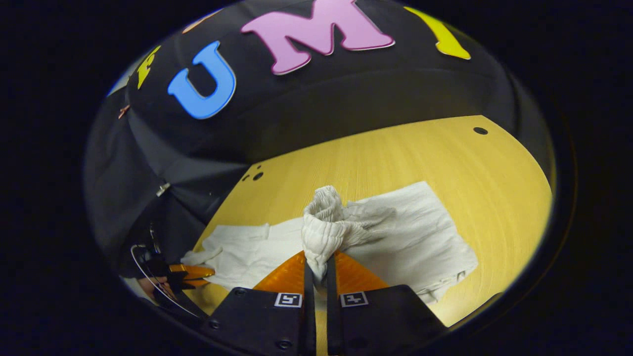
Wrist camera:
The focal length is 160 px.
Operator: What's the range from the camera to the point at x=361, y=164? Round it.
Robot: 37 cm.
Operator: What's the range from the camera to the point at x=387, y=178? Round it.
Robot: 29 cm.
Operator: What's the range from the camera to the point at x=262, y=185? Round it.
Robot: 48 cm.
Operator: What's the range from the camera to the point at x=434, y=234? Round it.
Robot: 14 cm.
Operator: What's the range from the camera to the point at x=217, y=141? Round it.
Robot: 50 cm.
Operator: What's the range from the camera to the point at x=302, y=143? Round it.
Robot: 54 cm.
